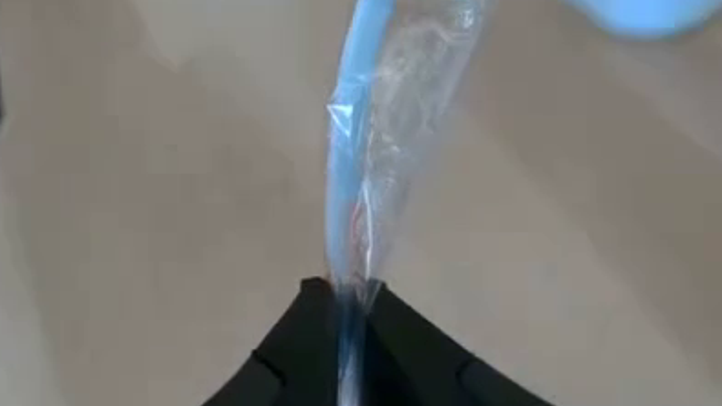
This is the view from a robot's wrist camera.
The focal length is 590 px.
How much distance separates the camera from point (196,236)? Report lengths in m.
Answer:
0.227 meters
i need the depth for point (147,353)
Report lengths in m.
Answer:
0.209 meters
Which one is more in the foreground, point (647,39) or point (675,286)?
Answer:
Point (675,286)
Find the depth of point (649,139). Report lengths in m.
Answer:
0.214 meters
Tell me how far into the scene point (128,353) sits, measured from the camera. Report lengths in m.
Answer:
0.211 meters
distance camera point (150,244)
Report lengths in m.
Answer:
0.229 meters
